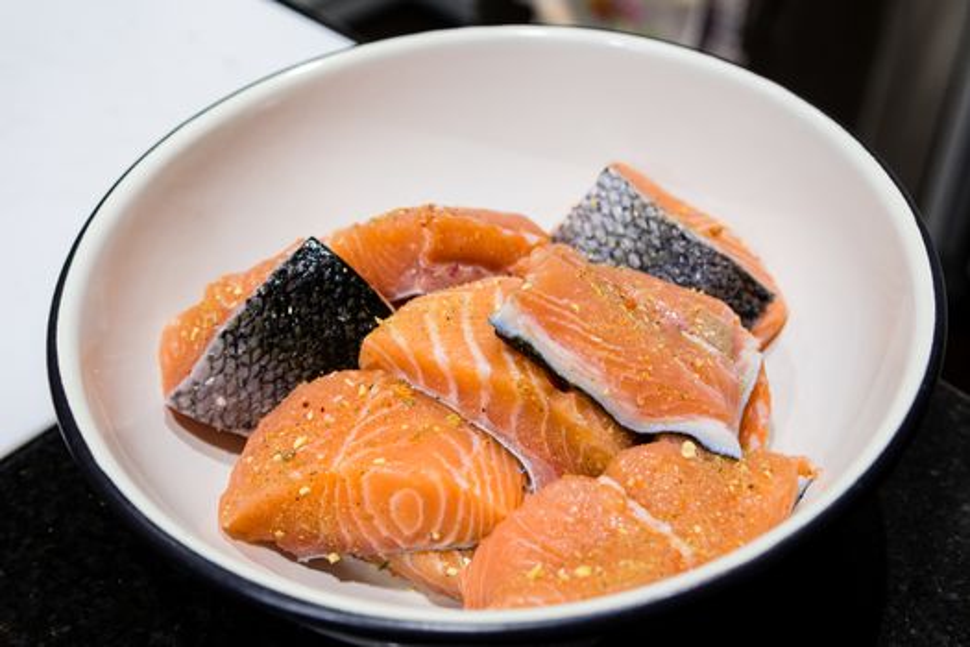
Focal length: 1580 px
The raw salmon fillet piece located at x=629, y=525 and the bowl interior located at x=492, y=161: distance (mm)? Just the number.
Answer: 192
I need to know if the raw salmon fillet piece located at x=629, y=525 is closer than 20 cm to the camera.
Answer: No.
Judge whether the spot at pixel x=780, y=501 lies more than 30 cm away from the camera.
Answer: Yes.
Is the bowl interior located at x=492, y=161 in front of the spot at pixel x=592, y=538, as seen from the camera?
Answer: No.
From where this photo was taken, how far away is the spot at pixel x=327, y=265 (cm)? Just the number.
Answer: 46.6
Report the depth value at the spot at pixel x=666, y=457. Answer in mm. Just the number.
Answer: 424
